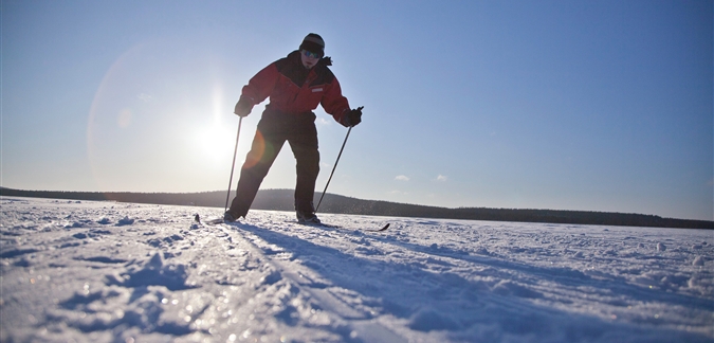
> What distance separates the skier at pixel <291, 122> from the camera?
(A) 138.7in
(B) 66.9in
(A) 138.7in
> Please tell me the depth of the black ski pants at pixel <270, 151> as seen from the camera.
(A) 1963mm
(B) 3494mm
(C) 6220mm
(B) 3494mm
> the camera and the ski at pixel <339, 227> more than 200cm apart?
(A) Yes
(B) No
(A) Yes
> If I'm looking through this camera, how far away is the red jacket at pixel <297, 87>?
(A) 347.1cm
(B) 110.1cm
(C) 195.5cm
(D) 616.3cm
(A) 347.1cm
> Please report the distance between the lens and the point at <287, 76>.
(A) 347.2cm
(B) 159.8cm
(A) 347.2cm
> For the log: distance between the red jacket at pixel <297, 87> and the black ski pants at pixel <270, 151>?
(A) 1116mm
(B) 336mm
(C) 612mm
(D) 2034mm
(C) 612mm
